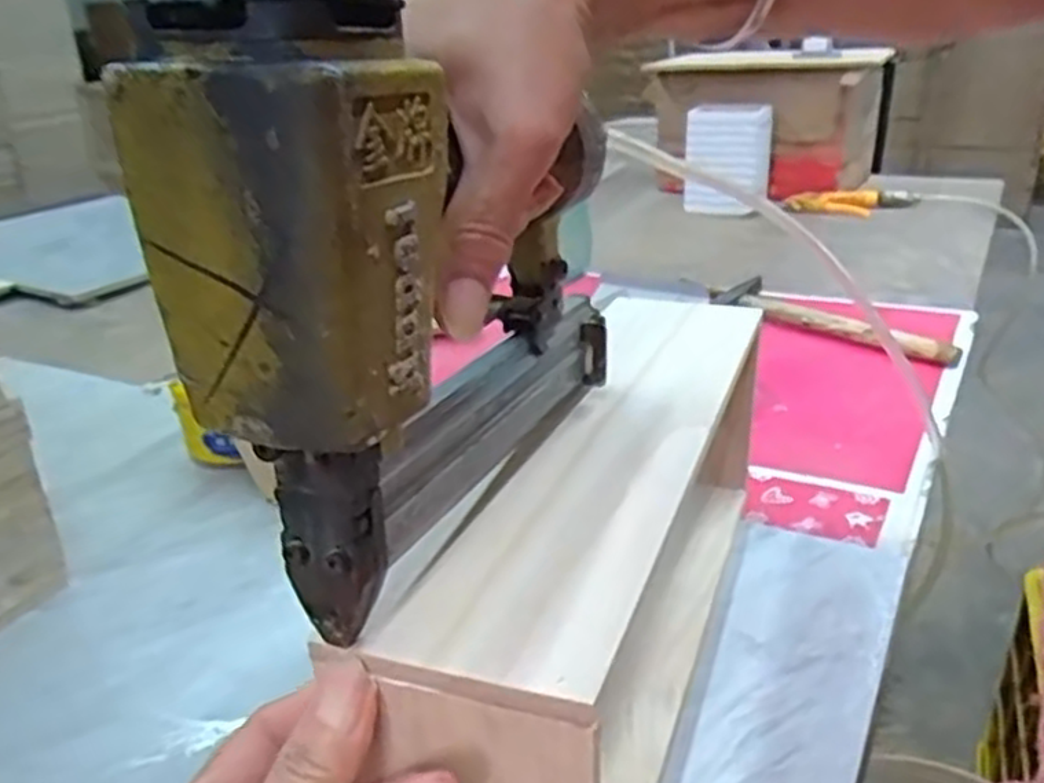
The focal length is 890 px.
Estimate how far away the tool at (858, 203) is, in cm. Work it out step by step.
Edge pixels: (789, 211), (914, 195)
Real size parallel to the image plane ≈ 18.9 cm
Size in pixels = √((914 - 789)² + (211 - 195)²) = 126 px
Distance = focal length · real size / size in pixels = 890 · 18.9 / 126 = 133.5 cm
